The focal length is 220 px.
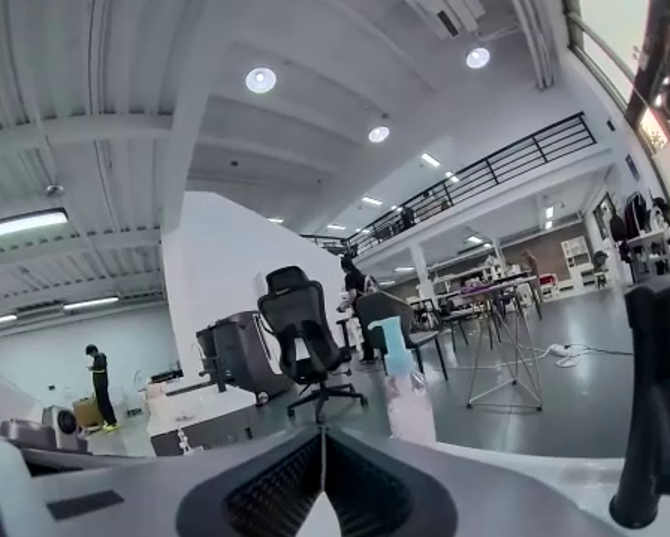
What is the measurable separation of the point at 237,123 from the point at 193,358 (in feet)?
17.786

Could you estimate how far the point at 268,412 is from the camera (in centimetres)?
172.6

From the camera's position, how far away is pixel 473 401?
41.91 inches

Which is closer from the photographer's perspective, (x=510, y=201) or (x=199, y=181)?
(x=510, y=201)

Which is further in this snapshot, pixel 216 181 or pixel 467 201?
pixel 216 181

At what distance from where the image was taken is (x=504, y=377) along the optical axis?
3.993ft

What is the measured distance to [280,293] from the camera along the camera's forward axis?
59.60 inches

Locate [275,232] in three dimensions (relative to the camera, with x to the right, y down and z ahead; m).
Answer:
(-1.191, -0.751, 4.569)

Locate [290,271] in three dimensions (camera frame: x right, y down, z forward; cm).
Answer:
(-30.4, 1.7, 155.2)

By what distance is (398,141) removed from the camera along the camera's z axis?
611.7 centimetres

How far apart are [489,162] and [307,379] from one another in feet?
20.552

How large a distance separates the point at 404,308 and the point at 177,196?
2.360 metres

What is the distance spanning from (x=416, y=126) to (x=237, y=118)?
4488mm

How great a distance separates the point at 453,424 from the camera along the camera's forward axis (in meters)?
0.917

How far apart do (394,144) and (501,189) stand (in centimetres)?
319.5

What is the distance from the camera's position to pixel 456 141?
216.48 inches

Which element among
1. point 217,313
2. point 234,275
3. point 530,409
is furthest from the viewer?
point 234,275

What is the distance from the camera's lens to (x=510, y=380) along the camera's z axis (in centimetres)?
113.2

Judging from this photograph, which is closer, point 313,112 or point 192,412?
point 192,412

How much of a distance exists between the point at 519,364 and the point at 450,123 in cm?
612.7

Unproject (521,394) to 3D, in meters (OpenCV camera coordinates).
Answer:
(1.073, 0.651, 0.938)

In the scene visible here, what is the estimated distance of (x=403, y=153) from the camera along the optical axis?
624.0cm

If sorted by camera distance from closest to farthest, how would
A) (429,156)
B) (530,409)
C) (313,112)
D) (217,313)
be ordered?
(530,409) → (217,313) → (313,112) → (429,156)
